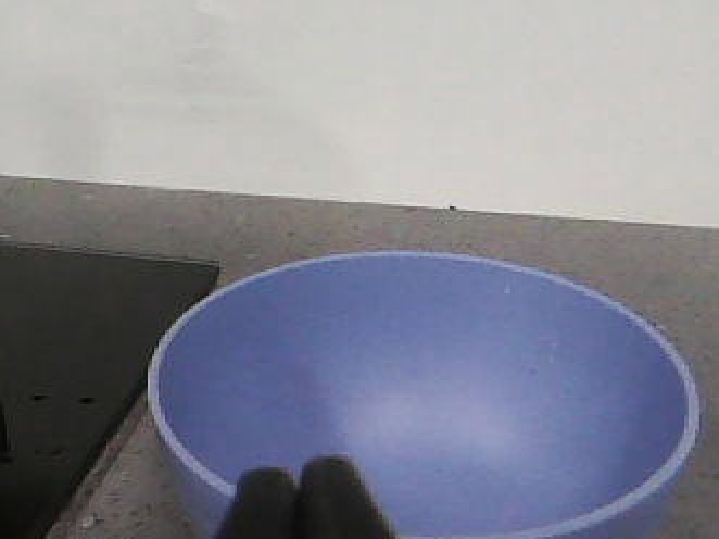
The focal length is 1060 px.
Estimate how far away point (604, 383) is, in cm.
32.2
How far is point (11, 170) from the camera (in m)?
0.653
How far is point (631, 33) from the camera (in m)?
0.548
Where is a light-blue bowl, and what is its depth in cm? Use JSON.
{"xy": [426, 431], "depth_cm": 35.7}
